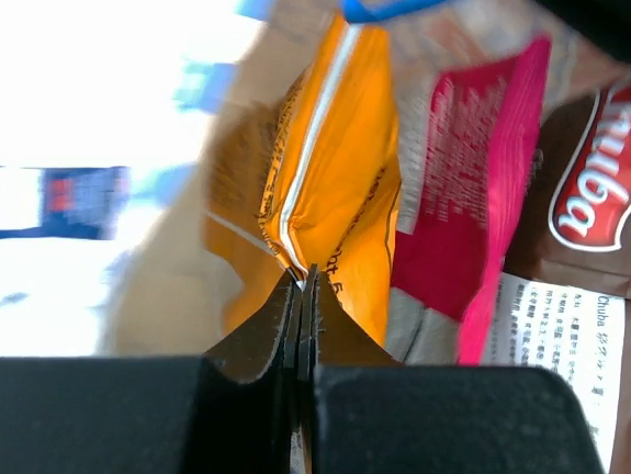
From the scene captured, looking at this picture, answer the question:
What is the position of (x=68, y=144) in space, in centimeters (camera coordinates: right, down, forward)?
(-22.3, -8.4, 38.9)

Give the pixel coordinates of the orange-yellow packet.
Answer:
[342, 161]

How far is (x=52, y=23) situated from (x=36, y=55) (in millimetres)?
37

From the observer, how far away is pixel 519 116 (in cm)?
14.6

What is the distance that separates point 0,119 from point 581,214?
0.459 m

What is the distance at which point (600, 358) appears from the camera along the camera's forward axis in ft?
0.522

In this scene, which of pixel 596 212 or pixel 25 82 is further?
pixel 25 82

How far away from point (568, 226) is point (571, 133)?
38mm

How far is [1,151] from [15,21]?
5.30 inches

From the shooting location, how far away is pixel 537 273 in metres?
0.169

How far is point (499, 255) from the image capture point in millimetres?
151

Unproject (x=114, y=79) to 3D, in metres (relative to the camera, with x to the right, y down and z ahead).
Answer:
(-0.190, -0.149, 0.406)

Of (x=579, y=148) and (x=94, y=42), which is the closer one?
(x=579, y=148)

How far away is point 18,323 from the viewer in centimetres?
33.6

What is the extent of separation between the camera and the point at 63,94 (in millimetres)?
400

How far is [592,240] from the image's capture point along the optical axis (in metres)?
0.159

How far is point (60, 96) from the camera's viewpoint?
0.399 meters

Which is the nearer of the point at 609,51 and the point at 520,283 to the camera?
the point at 609,51
